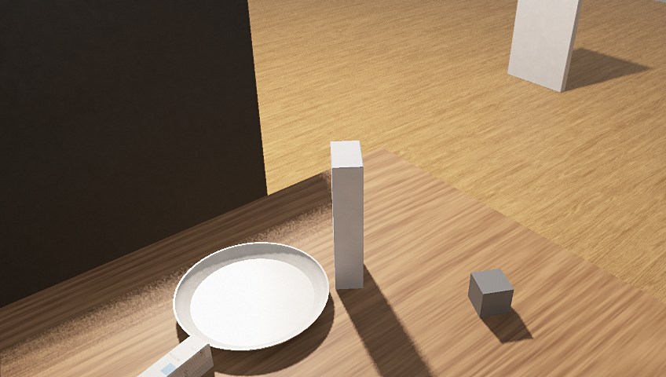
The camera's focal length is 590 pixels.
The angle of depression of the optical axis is 33°.
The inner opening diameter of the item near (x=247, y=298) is 139 millimeters.
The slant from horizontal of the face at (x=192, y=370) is 90°.
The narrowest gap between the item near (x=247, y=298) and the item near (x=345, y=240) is 7 millimeters.
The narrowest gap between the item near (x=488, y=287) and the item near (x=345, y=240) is 97 millimeters.
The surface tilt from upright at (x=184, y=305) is 57°.
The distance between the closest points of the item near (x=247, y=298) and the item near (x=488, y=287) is 128 millimeters.
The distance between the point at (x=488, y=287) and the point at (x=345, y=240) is 132 millimeters.
